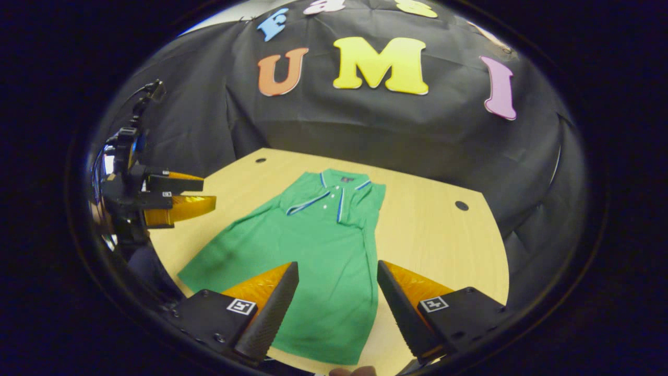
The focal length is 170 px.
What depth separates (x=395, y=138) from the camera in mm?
562

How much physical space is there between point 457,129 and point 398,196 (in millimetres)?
360

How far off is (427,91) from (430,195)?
1.351 feet

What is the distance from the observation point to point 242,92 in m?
0.670

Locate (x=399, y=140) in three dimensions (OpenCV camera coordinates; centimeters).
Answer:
(23.7, -21.9, 55.8)

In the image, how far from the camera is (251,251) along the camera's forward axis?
30.3cm

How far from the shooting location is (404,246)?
1.077 ft

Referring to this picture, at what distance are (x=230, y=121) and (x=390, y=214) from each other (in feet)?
3.346

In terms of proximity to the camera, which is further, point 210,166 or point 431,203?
point 210,166

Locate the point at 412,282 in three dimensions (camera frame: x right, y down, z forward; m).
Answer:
(0.057, 0.075, 0.097)

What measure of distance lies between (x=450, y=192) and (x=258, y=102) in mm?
995

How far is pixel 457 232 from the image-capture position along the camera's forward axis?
0.347 metres

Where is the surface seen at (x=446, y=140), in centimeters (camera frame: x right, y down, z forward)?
(40.0, -21.4, 47.5)

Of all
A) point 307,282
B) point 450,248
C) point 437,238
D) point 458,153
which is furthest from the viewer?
point 458,153

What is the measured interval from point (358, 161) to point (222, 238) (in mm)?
589

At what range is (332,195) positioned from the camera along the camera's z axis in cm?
48.5

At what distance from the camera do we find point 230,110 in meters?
0.736

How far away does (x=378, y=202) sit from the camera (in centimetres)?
46.1

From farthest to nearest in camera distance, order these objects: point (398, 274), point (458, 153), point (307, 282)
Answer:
point (458, 153) > point (307, 282) > point (398, 274)

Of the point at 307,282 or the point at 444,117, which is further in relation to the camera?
the point at 444,117

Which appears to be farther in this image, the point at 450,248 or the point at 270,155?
the point at 270,155

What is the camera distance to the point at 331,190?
0.505 metres

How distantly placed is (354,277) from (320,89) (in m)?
0.712
